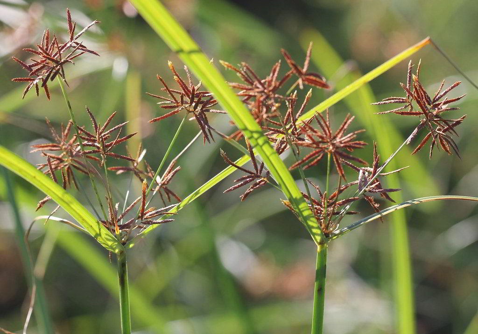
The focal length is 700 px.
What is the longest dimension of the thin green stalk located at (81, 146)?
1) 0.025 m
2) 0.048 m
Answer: 2
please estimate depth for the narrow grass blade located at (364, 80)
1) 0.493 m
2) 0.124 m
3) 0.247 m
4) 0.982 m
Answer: 3
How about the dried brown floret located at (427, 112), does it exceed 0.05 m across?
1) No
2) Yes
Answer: 1
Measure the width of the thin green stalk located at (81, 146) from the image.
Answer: 0.001 m
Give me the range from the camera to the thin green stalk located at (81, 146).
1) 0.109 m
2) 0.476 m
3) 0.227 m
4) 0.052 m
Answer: 3
